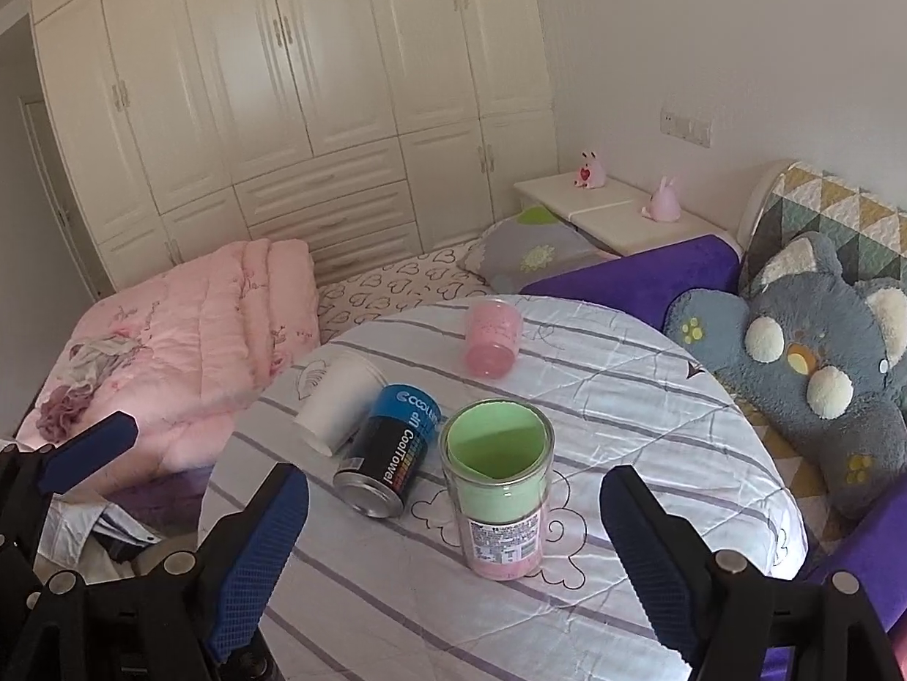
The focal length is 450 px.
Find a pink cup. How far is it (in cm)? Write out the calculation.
Pixel: (494, 322)
Endpoints: (488, 377), (497, 299)
Size in the image = √((497 - 488)² + (377 - 299)²) = 79 px
True size ≈ 8.5 cm
Depth = focal length × true size / size in the image = 450 × 8.5 / 79 = 48.4 cm
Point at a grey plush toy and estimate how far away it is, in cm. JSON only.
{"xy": [816, 349], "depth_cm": 61.1}
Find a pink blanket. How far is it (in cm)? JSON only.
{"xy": [222, 322], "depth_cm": 107.5}
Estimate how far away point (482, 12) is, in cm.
161.6
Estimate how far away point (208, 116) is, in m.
1.552
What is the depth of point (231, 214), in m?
1.817
